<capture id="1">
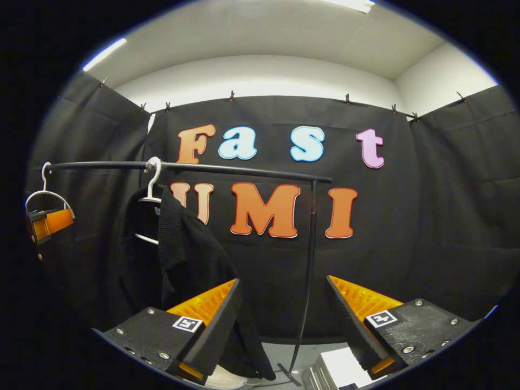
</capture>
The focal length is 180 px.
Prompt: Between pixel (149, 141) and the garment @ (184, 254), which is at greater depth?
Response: pixel (149, 141)

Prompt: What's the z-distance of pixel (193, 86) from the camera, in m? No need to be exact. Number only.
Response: 1.28

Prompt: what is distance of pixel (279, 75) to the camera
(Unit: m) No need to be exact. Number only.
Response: 1.15

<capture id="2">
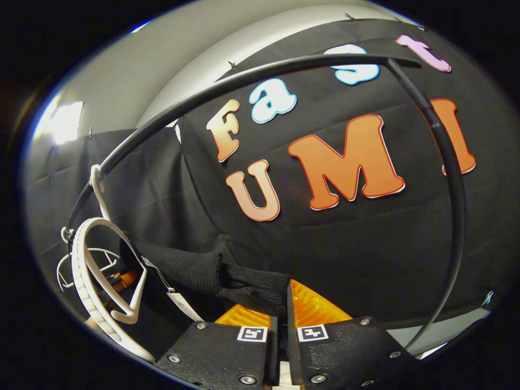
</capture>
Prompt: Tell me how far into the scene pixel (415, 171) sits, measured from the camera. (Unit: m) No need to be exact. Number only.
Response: 0.40

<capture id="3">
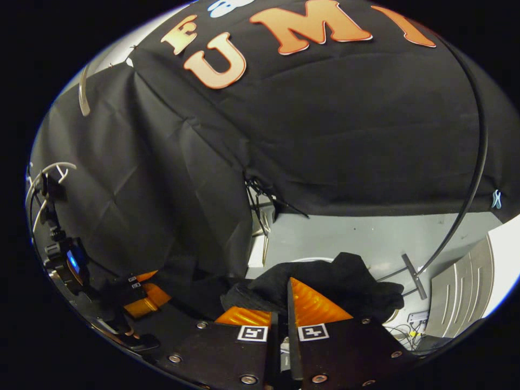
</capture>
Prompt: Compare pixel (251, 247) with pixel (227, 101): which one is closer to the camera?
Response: pixel (227, 101)

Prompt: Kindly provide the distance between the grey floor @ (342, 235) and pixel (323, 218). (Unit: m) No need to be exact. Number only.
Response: 0.21

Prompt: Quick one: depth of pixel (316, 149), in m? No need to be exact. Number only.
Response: 0.76

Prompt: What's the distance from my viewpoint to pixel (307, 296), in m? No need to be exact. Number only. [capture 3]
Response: 0.10

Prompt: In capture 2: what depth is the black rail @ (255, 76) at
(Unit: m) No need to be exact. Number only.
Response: 0.13

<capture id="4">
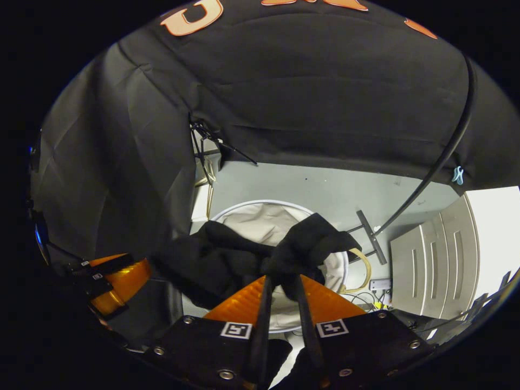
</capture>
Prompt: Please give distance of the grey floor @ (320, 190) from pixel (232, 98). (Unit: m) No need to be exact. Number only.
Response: 0.77

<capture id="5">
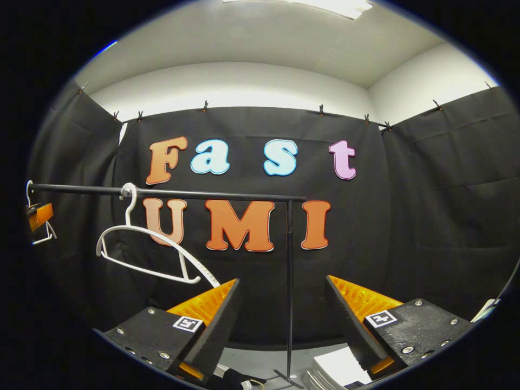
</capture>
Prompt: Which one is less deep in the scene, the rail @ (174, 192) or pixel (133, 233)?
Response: rail @ (174, 192)

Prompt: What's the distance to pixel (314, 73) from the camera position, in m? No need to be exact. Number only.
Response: 1.53

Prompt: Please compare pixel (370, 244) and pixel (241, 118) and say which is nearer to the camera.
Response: pixel (370, 244)

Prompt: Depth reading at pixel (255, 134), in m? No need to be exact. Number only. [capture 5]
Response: 1.07

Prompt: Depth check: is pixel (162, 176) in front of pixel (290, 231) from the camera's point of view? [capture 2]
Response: No

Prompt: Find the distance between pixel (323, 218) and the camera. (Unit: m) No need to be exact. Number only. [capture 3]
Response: 1.16

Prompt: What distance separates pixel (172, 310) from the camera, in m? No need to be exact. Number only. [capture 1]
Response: 0.08

